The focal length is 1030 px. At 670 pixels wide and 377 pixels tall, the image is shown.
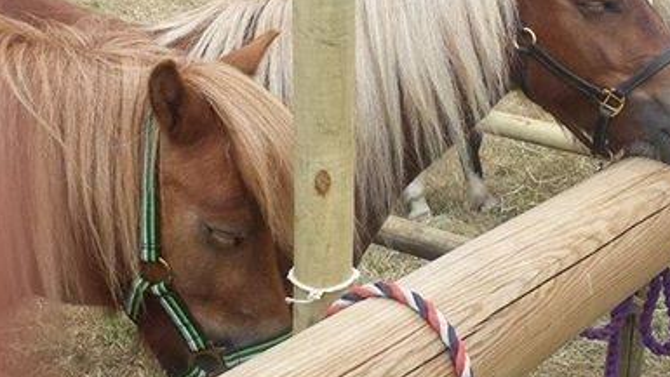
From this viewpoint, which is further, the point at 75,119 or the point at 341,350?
the point at 75,119

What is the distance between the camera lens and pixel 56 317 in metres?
2.75

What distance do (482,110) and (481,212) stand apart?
2036 millimetres

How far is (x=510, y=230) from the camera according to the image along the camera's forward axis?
1.48 metres

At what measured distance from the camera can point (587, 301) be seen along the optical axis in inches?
58.8

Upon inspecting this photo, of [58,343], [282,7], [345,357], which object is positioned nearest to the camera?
[345,357]

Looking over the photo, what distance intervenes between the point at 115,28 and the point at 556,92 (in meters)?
1.09

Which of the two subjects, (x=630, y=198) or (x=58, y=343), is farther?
(x=58, y=343)

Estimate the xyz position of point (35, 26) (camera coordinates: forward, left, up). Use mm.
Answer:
(2088, 608, 329)

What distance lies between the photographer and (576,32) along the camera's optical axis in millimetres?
2516

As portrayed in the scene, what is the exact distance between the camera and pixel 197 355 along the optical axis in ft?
6.20

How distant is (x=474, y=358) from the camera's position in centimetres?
123

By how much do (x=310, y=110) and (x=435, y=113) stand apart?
126 cm

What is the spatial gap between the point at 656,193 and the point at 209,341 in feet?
2.76

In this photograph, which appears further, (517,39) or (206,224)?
(517,39)

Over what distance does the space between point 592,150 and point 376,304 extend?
5.05ft

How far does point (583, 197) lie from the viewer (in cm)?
168

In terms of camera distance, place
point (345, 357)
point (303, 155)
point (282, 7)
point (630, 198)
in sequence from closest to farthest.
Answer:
point (345, 357) < point (303, 155) < point (630, 198) < point (282, 7)

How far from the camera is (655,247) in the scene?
5.58 ft

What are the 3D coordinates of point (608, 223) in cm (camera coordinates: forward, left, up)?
(161, -43, -5)

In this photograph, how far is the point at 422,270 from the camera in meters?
1.37

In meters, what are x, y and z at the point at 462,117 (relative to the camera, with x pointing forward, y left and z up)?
(2.60, -0.32, 0.18)

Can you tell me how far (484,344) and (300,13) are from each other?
0.46 metres
